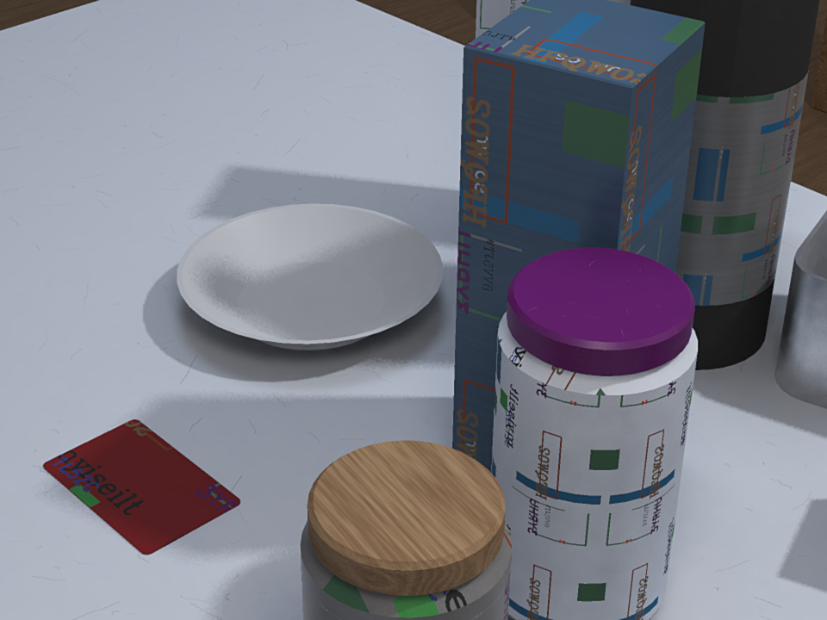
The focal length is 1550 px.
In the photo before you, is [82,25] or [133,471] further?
[82,25]

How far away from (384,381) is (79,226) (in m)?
0.241

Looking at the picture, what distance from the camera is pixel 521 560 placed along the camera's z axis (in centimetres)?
62.2

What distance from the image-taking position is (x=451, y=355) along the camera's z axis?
0.812m

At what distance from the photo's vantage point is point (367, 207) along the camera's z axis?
94.2 cm

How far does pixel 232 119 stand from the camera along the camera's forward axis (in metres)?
1.042

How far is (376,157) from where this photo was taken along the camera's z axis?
3.273ft

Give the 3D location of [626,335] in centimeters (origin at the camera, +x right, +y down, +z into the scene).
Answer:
(7.7, 0.9, 56.0)

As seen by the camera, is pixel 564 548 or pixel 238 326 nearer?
pixel 564 548

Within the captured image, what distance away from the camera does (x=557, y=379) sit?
1.863 ft

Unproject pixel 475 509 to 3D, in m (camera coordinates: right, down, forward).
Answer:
(0.021, 0.067, 0.521)

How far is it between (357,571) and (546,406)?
0.109 m

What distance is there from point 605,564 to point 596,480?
0.043m

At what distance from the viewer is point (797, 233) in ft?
3.019

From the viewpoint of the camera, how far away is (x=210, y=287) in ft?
2.761

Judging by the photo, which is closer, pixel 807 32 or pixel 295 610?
pixel 295 610

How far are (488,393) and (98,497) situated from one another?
7.32 inches
